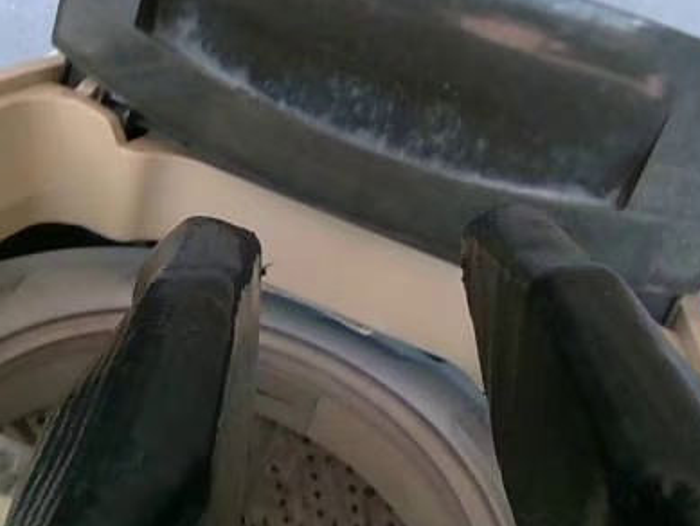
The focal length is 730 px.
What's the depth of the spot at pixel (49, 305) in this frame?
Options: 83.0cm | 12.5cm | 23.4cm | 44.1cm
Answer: 44.1cm
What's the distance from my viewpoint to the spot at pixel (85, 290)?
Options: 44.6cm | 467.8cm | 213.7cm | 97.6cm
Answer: 44.6cm
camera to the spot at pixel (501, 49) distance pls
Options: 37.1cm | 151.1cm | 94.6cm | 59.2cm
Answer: 37.1cm
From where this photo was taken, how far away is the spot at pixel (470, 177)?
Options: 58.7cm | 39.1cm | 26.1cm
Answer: 39.1cm
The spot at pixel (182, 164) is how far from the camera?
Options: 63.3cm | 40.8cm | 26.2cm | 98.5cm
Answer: 40.8cm
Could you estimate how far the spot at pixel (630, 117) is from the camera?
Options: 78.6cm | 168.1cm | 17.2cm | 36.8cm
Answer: 36.8cm
